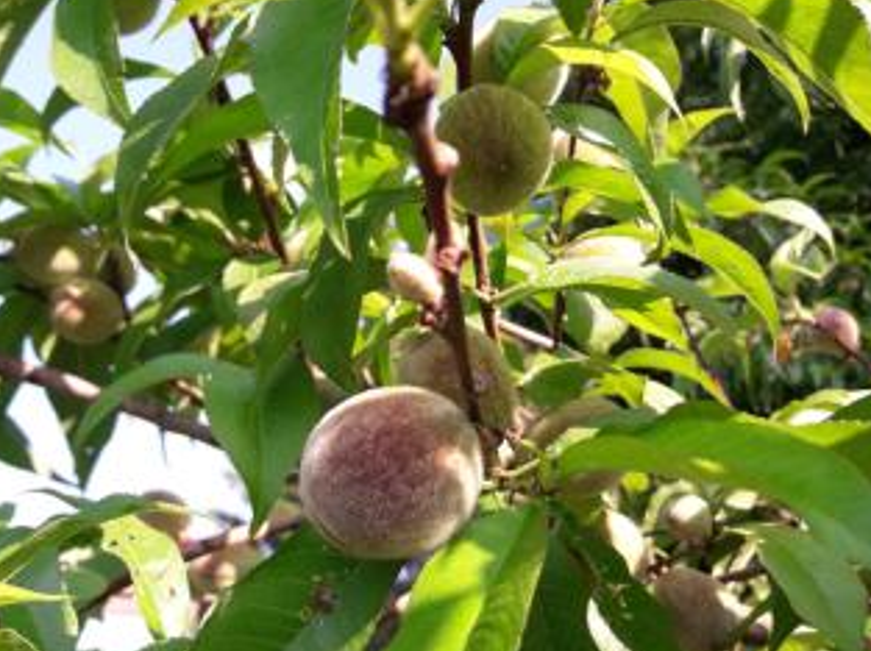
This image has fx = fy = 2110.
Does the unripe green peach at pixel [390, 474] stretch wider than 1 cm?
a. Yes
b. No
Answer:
a
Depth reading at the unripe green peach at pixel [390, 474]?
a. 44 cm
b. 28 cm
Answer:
a
